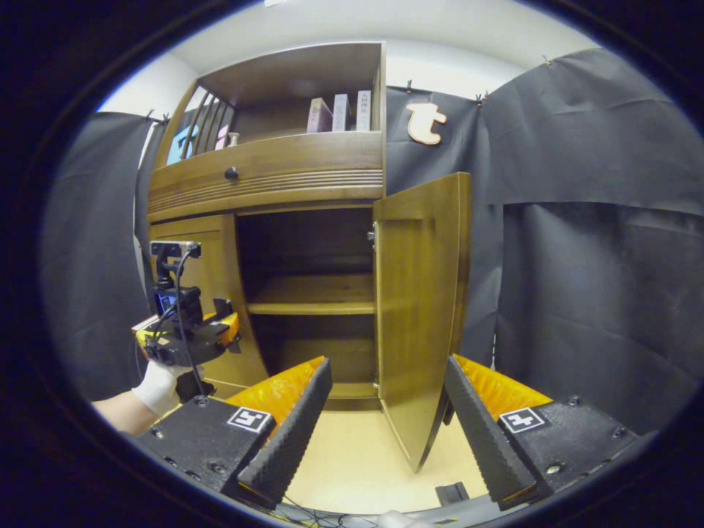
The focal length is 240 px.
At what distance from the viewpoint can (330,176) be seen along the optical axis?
0.39 meters

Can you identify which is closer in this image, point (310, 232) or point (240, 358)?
point (240, 358)

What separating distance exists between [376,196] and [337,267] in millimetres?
438

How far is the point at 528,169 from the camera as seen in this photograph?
62.7cm

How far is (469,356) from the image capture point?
1049 millimetres

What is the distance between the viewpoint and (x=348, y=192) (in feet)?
1.30

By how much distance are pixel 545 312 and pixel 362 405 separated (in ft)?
2.33

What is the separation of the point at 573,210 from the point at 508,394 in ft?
2.46

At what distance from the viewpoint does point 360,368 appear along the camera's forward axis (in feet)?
2.14

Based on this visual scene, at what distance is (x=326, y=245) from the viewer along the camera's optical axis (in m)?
0.79

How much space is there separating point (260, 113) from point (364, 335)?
1.11 m

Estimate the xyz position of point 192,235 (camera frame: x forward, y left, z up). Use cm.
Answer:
(42.1, 35.3, 7.2)

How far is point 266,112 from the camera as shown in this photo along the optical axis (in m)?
0.72

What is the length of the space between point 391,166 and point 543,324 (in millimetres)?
952

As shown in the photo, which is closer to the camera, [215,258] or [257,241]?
[215,258]

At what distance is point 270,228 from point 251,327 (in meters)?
0.43

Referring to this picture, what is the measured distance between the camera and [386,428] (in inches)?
18.17

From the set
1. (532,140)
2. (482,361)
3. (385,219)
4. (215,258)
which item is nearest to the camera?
(385,219)

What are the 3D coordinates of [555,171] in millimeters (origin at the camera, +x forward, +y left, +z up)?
(486, -646, 358)

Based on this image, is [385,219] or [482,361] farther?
[482,361]

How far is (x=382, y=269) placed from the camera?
38.7 cm

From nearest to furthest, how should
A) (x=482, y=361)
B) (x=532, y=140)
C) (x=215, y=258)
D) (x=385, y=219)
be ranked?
(x=385, y=219) < (x=215, y=258) < (x=532, y=140) < (x=482, y=361)

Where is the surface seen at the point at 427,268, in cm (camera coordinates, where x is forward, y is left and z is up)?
(18.6, -6.3, -0.4)
